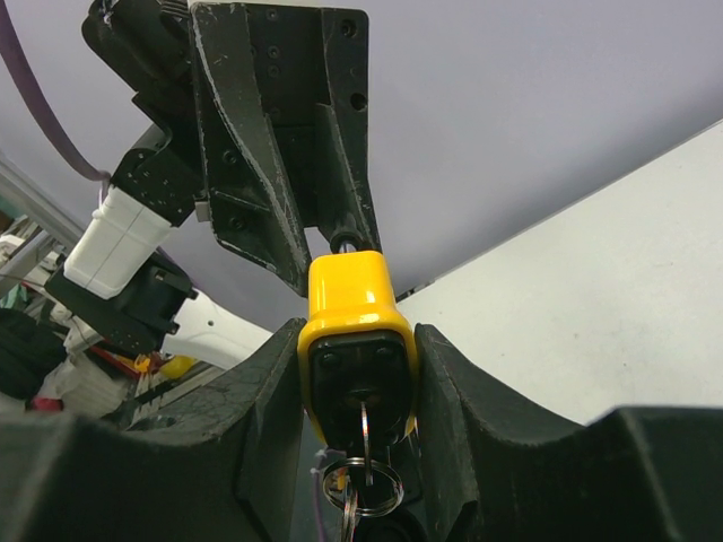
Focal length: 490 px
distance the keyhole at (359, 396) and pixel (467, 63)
Straight line: 25.6 in.
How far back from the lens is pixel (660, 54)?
27.6 in, roughly.
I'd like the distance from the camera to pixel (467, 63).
Pixel (467, 63) sits about 26.3 in away.
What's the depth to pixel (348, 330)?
It's about 4.6 in away.
